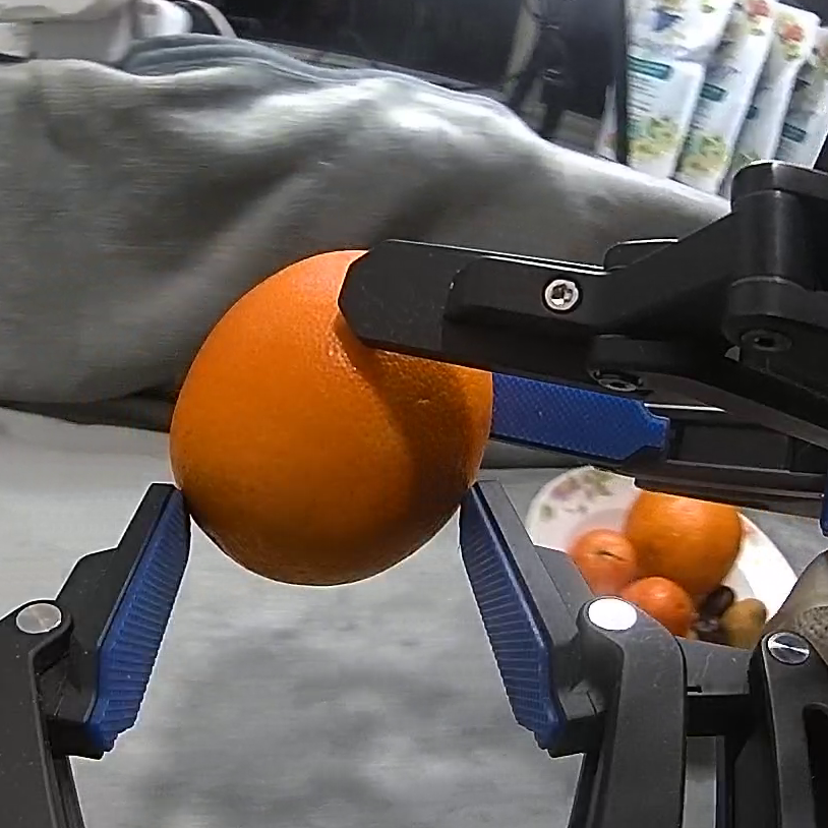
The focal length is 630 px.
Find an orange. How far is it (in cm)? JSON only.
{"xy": [317, 454], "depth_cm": 10.5}
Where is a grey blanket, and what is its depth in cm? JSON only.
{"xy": [52, 228], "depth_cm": 30.5}
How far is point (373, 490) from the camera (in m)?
0.106
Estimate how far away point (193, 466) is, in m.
0.115
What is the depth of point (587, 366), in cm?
8.3
